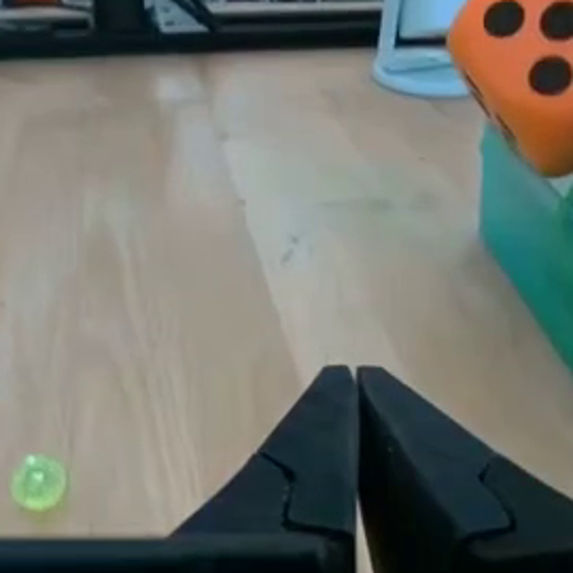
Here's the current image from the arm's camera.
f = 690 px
Input: depth of the tiny glossy yellow-green bead near x=41, y=482
(Unit: centimeters) Reply in plain English.
Output: Depth: 23.1 centimeters.
Input: The tiny glossy yellow-green bead near x=41, y=482 width? (Unit: centimeters) Reply in plain English.
Output: I'd put it at 2.0 centimeters.
